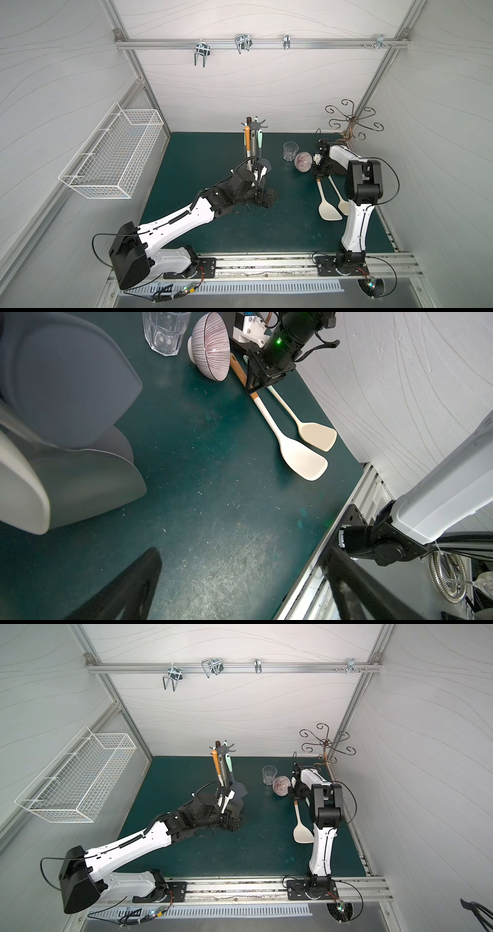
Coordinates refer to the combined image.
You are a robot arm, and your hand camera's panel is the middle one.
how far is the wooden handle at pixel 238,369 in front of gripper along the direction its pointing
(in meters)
Around 0.387 m.
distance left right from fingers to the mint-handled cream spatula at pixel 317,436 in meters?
0.187 m to the right.
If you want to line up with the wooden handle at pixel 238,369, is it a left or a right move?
Left.
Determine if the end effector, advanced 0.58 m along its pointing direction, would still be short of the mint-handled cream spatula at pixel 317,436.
No.
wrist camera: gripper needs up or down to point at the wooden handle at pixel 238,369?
Up.
